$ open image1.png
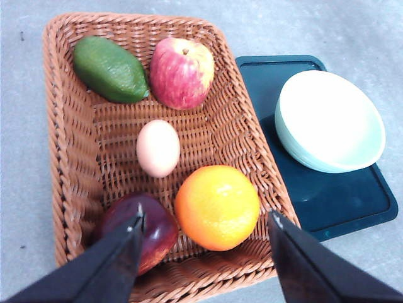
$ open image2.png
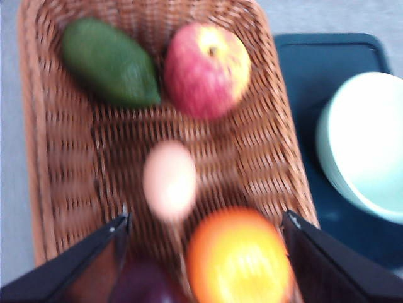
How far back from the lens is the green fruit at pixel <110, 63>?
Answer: 8.4 inches
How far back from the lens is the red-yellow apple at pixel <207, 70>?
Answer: 8.3 inches
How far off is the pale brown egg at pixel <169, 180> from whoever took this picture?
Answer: 8.5 inches
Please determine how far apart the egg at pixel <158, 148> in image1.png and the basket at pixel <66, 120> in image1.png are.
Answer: 3.3 inches
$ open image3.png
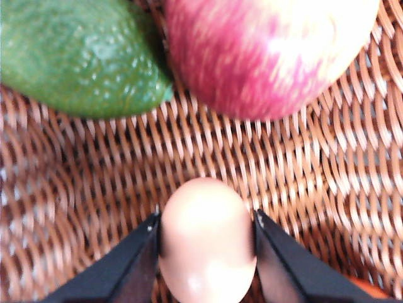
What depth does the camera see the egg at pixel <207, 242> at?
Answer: 4.2 inches
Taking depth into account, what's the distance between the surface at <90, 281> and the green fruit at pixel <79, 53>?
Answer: 2.7 inches
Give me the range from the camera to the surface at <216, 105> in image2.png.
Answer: 9.0 inches
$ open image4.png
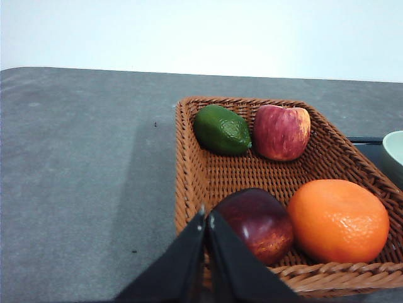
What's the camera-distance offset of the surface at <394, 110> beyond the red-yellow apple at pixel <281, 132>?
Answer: 10.9 inches
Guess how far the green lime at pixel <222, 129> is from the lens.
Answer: 13.9 inches
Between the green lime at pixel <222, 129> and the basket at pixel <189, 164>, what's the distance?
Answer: 4.1 inches
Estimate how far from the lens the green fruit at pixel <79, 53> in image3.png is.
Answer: 3.6 inches
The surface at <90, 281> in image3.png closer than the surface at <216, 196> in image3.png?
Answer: yep
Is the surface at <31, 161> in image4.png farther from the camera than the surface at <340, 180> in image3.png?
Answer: yep
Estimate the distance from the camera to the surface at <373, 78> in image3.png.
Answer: 4.8 inches
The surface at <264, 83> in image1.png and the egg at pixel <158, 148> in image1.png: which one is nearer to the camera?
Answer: the egg at pixel <158, 148> in image1.png
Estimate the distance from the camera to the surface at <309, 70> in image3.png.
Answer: 3.3 inches
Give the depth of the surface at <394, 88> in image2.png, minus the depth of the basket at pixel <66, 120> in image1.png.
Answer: 1.8 inches
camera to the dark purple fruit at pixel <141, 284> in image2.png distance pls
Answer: 7.1 inches
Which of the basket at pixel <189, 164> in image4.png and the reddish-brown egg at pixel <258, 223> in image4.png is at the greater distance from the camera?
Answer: the basket
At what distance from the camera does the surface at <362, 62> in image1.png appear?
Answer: 20.3 inches
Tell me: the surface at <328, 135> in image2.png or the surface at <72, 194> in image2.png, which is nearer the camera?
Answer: the surface at <72, 194> in image2.png
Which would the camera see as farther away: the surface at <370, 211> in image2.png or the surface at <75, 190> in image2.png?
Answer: the surface at <370, 211> in image2.png
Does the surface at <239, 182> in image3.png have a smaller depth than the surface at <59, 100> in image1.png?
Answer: yep
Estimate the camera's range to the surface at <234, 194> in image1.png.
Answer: 9.7 inches
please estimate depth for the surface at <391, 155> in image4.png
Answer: 12.3 inches
